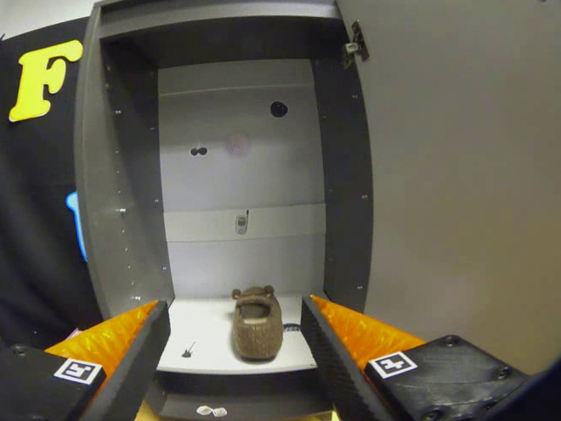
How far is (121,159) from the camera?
1.179ft

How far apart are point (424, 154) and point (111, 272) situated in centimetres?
39.6

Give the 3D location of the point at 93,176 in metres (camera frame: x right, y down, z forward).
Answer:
(-0.226, -0.044, 0.283)

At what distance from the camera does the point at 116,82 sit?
1.056 feet

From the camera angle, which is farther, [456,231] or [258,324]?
[258,324]

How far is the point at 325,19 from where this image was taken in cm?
31.1

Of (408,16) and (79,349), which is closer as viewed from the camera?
(79,349)

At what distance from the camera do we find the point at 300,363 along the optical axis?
370mm

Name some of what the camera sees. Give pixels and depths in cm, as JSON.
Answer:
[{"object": "brown fuzzy slipper", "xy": [256, 323], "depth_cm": 39.0}, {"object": "grey shoe cabinet", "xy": [121, 208], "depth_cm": 36.0}]

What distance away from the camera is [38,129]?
606mm

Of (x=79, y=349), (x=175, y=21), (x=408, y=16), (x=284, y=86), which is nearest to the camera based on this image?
(x=79, y=349)

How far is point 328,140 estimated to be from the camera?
525 millimetres

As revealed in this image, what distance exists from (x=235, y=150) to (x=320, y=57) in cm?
28.8

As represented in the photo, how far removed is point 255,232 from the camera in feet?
1.941

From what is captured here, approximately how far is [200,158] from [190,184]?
67mm

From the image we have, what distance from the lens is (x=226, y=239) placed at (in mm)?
586

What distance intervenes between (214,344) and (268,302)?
0.127 m

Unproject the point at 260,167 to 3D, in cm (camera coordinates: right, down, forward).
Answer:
(-4.1, -10.2, 57.6)
